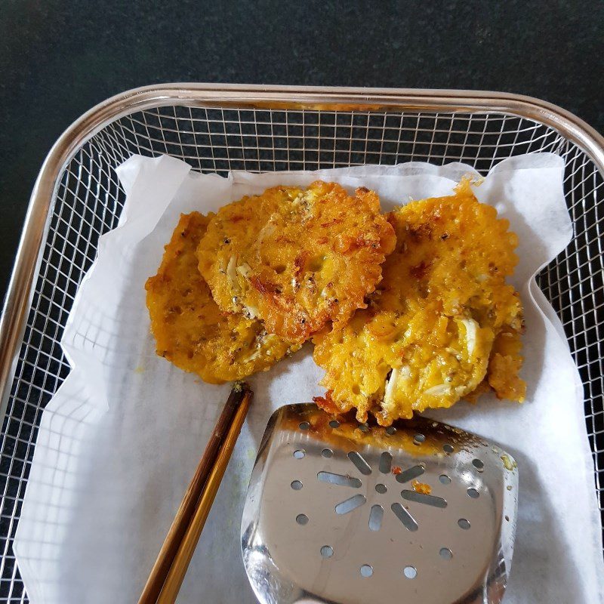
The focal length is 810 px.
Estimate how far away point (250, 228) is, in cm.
34.8
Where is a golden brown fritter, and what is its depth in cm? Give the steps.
Location: (432, 315)
Endpoints: (364, 420), (495, 211)
Span in the image = sqrt((495 - 364)^2 + (420 - 211)^2) = 247 px
Real span: about 10.0 cm
Distance = focal length * real span / span in the image = 810 * 10.0 / 247 = 32.8 cm
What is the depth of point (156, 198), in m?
0.36
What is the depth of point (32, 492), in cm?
32.0
